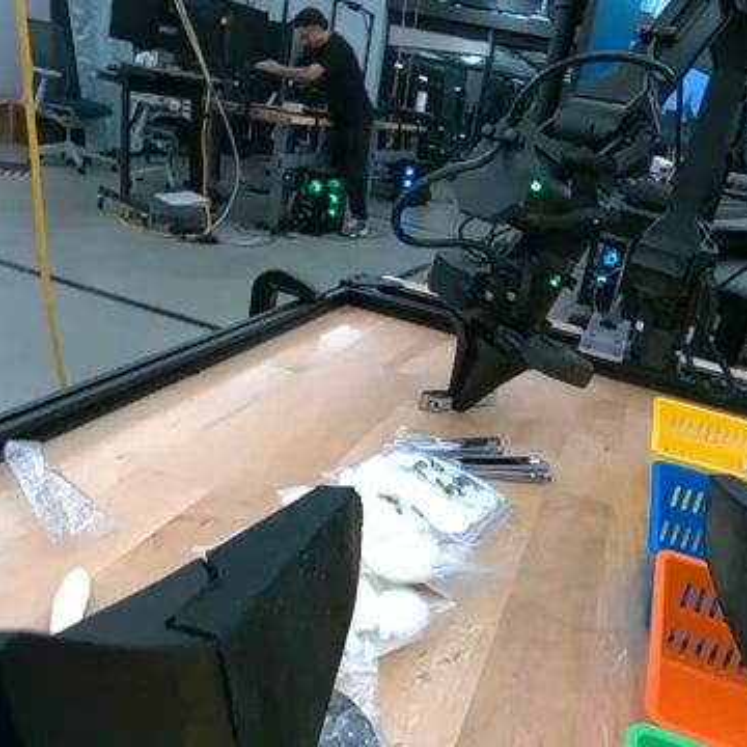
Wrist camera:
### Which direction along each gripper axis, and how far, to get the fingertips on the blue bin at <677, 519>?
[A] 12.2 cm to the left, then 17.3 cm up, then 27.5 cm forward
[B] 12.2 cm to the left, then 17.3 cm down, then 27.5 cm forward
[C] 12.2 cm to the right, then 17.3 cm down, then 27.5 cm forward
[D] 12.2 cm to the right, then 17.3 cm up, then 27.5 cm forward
C

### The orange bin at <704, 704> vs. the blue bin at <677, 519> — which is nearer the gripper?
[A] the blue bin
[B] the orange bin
B

